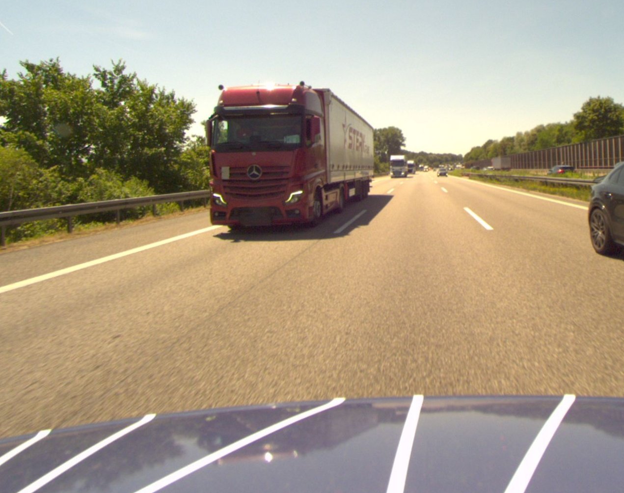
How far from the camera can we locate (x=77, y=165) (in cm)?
2435

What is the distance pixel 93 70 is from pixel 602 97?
239 ft

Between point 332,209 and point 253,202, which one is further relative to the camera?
point 332,209

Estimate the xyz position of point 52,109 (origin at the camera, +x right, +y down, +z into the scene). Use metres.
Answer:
(-11.44, -6.49, 23.21)

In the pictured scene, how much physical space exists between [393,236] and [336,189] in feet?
17.2

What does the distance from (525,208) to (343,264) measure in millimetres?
10164

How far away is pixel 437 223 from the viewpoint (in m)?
12.7

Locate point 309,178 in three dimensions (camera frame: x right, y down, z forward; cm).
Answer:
(4, -177, 1176)

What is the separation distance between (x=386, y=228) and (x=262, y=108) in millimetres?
4489

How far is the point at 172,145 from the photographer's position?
90.9 ft

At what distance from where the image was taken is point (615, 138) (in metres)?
53.0

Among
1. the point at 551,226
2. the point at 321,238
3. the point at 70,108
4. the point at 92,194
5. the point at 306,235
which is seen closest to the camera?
the point at 551,226

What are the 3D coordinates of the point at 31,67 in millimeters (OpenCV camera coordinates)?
(-14112, -9561, 26231)

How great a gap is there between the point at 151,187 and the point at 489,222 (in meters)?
21.4

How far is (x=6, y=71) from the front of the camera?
80.4ft

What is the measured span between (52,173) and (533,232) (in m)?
19.6

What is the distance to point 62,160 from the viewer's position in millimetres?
22726

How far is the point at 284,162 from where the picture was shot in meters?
11.3

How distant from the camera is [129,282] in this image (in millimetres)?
8179

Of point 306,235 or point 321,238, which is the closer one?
point 321,238

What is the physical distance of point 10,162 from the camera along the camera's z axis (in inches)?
690

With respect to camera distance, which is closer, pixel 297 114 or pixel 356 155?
pixel 297 114

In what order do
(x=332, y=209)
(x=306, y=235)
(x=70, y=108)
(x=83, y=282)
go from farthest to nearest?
(x=70, y=108), (x=332, y=209), (x=306, y=235), (x=83, y=282)
